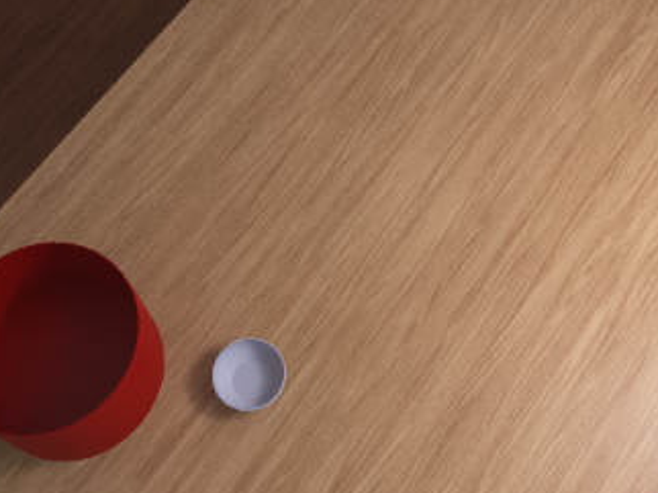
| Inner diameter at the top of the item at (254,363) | 8.0 cm |
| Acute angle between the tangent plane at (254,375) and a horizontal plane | 0 deg |
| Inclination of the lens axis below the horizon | 65 deg |
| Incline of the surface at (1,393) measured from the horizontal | 0 deg |
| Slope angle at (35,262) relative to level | 90 deg |
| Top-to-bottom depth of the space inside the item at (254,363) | 2.4 cm |
